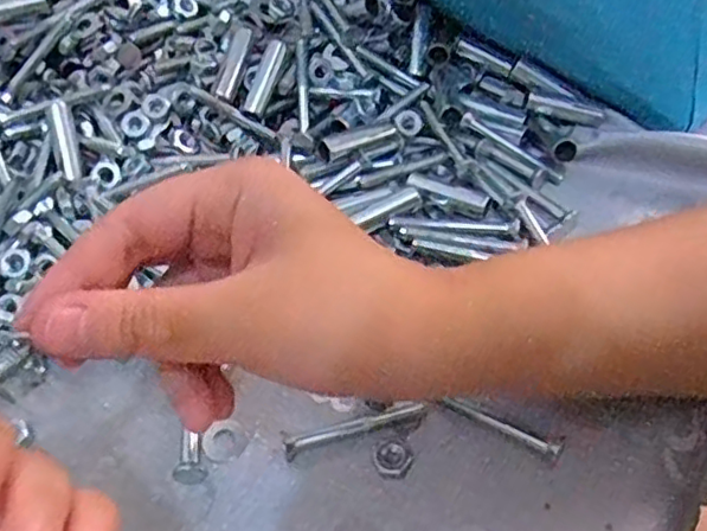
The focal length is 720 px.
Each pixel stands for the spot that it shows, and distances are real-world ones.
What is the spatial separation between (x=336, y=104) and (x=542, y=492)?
0.217 metres

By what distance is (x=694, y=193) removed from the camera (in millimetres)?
329

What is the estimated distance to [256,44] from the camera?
37.4 centimetres

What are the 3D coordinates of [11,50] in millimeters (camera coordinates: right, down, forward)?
(-173, -109, 371)

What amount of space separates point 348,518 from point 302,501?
1.8 cm

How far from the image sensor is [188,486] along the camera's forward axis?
10.53 inches

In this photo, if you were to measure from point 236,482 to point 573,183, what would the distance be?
0.203 meters

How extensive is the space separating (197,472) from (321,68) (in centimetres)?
20.8

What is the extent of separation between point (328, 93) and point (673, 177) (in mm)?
172

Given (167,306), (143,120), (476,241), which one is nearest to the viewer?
(167,306)

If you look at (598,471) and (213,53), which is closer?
(598,471)

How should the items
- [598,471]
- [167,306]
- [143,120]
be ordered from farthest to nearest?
[143,120]
[598,471]
[167,306]

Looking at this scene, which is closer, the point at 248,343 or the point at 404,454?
the point at 248,343

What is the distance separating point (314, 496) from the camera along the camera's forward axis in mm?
260

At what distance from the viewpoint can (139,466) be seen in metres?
0.273

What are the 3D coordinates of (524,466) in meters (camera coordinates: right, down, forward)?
(0.061, 0.072, 0.256)

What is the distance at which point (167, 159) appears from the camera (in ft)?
1.144

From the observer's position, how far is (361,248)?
20.9 cm

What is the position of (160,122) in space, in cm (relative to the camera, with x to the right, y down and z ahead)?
(-9.7, -7.2, 36.7)

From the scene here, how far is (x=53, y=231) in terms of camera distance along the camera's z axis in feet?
1.073

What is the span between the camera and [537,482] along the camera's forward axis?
9.95 inches

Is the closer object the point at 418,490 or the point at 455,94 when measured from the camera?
the point at 418,490

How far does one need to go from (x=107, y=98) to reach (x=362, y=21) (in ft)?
0.450
